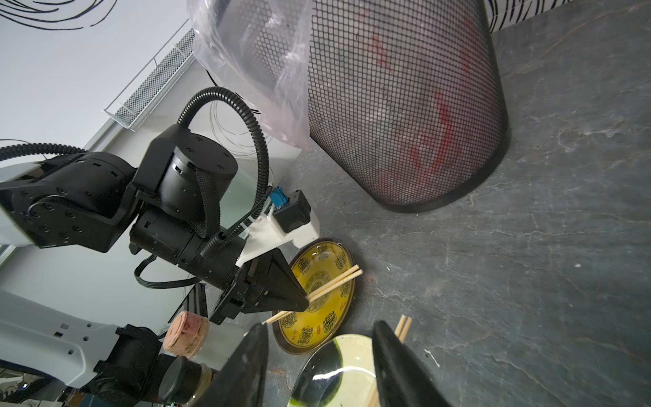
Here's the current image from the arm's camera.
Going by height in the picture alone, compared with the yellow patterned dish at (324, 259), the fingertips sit lower.
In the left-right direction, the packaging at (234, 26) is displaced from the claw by 59 mm left.
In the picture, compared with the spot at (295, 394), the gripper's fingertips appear higher.
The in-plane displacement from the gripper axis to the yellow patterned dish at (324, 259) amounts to 5 mm right and 136 mm down.
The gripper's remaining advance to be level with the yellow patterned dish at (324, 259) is 209 mm.
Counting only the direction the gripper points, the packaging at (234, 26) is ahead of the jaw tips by 123 mm.
